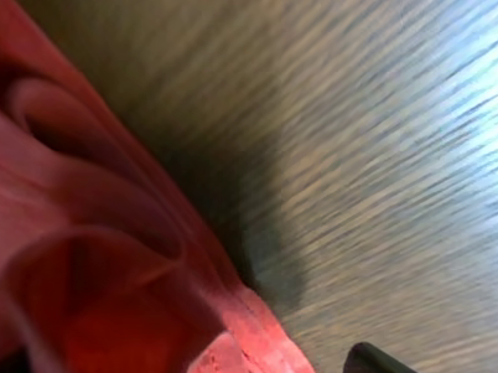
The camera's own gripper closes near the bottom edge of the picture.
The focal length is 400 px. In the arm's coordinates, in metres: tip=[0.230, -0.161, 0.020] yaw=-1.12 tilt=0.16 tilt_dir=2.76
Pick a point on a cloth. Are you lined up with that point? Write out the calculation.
Cloth: at (8, 234)
Spot straight below the gripper: (205, 314)
Offset right in the picture ≈ -0.044 m
Offset up in the picture ≈ 0.028 m
Picture right, in the arm's axes = (cos(yaw), sin(yaw)) = (cos(-1.12), sin(-1.12)) = (0.436, -0.900)
Picture up, in the arm's axes = (-sin(yaw), cos(yaw)) = (0.900, 0.436)
Move = offset right × picture right + offset up × picture up = -0.044 × (0.436, -0.900) + 0.028 × (0.900, 0.436) = (0.006, 0.052) m
Goal = tip + move = (0.230, -0.161) + (0.006, 0.052) = (0.236, -0.109) m
Distance to move = √(0.006² + 0.052²) = 0.052 m
Lined up (within 0.02 m)? 0.052 ≥ 0.02, so no
